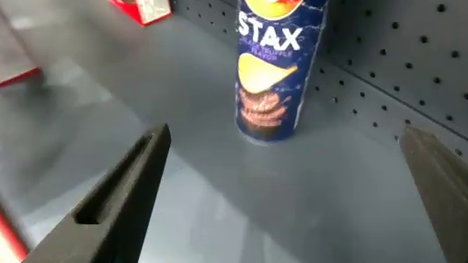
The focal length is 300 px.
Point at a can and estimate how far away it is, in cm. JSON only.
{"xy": [282, 2], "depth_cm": 19.5}
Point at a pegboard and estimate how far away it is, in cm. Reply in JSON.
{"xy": [384, 94], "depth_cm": 29.1}
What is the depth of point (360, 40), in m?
0.275
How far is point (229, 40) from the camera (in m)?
0.395
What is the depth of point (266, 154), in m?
0.308
